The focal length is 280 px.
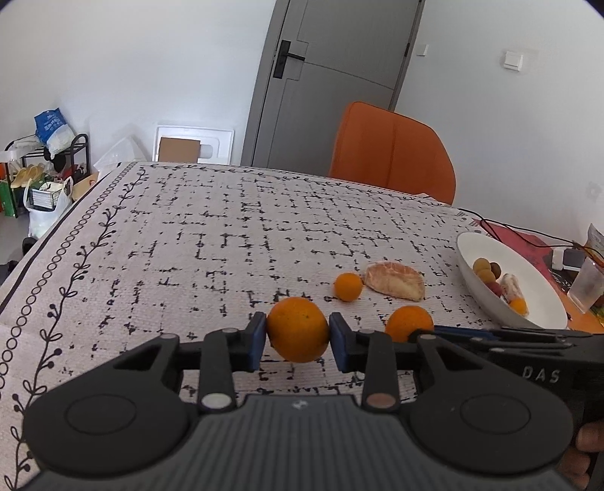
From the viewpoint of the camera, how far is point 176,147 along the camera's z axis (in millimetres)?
1408

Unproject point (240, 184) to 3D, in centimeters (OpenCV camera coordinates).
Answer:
(-8.6, -9.6, 38.9)

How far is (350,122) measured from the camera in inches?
26.54

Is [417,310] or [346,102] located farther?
[346,102]

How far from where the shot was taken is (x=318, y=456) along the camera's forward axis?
0.043 metres

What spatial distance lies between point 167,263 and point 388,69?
1.782 m

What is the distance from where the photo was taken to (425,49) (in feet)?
4.031

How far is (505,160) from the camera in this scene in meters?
0.851

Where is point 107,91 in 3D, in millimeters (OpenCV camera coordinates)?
(-1112, -925, 1134)

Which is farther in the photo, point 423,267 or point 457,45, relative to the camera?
point 457,45

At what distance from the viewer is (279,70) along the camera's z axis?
1326mm

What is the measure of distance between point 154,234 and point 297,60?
1.498 metres

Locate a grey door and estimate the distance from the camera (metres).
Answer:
[332, 83], 1.427 metres

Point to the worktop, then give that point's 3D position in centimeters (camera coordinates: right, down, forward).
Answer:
[226, 234], at (-7.4, -1.7, 27.5)

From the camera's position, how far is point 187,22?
1.042 meters

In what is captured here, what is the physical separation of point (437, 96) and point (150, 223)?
151.4cm

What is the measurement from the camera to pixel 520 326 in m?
0.224

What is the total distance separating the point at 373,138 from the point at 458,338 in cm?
70.3

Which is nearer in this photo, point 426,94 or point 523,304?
point 523,304
